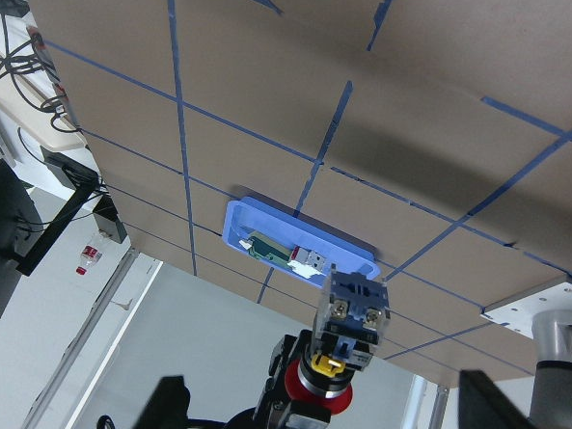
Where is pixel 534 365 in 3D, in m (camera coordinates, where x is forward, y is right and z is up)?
(1.068, 0.598, -0.364)

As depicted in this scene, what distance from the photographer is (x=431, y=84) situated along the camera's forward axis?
0.498 metres

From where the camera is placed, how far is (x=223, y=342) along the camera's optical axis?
2447 mm

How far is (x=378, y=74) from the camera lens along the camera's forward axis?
514mm

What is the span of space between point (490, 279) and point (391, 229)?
20.3 centimetres

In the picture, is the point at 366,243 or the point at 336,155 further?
the point at 366,243

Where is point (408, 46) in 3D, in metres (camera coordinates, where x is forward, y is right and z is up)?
(0.469, 0.127, 0.175)

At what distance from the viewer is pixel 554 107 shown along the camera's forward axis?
1.517 ft

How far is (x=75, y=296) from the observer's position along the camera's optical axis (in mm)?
2450

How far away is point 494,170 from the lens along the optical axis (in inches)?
22.51

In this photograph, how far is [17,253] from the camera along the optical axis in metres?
1.287

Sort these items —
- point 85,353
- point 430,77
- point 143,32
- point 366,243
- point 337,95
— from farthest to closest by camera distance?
1. point 85,353
2. point 366,243
3. point 143,32
4. point 337,95
5. point 430,77

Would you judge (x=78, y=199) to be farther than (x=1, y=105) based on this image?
Yes

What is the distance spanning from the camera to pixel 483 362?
119.2cm

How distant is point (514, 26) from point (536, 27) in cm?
1.8

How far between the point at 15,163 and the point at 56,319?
1.226 m

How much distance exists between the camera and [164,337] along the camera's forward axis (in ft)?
8.018

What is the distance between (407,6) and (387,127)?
0.569 feet

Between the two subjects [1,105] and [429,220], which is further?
[1,105]

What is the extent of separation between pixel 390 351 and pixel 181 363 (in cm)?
137.0

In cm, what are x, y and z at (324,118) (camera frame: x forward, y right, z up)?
(61.0, 5.2, 13.1)

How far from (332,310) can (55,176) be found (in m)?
1.374

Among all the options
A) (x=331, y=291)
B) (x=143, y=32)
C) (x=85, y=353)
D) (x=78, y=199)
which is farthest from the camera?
(x=85, y=353)
